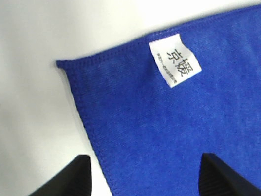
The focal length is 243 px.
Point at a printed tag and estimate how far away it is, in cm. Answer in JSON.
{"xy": [175, 61], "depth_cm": 17.0}
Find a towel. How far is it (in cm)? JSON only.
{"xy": [200, 128], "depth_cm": 20.4}
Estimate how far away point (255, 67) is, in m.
0.21
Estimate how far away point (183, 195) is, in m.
0.21
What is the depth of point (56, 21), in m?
0.14
